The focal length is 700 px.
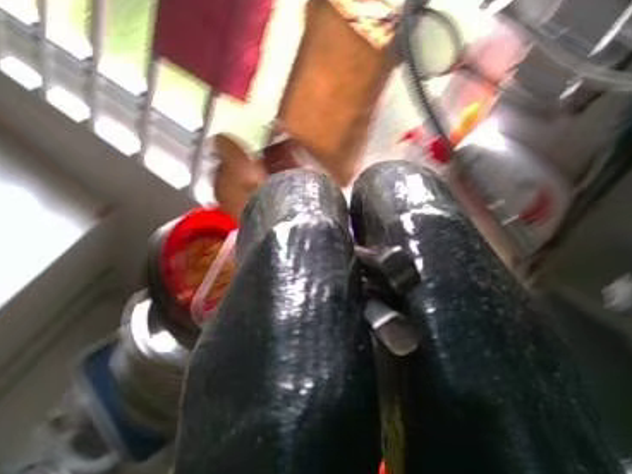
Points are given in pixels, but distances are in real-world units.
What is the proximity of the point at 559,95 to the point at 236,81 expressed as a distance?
41.7 centimetres

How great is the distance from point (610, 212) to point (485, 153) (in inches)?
5.42

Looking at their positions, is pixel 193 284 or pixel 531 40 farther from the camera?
pixel 193 284

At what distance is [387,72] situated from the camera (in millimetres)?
775

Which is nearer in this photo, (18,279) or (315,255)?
(315,255)

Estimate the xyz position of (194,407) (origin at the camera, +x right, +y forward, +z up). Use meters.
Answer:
(-0.011, 0.063, -0.015)

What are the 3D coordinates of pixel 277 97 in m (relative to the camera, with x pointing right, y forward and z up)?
(-0.053, 0.936, 0.192)

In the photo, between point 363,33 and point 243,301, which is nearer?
point 243,301

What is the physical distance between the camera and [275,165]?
0.922 m

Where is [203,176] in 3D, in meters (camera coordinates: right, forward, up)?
(-0.176, 1.072, 0.096)

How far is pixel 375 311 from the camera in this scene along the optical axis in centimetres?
6.7

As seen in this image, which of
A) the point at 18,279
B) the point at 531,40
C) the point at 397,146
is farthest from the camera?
the point at 18,279

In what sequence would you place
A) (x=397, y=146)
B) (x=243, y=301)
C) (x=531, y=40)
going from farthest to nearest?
(x=397, y=146) → (x=531, y=40) → (x=243, y=301)

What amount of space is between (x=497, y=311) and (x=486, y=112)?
0.717 m

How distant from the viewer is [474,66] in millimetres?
718

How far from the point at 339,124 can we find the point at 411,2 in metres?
0.199

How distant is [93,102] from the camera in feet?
3.561

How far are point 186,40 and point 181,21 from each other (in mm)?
26

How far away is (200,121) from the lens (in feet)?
3.383

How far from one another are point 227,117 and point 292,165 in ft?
0.493

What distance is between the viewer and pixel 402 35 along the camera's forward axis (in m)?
0.722

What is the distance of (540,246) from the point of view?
73.2cm

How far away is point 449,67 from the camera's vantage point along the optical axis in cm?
72.8
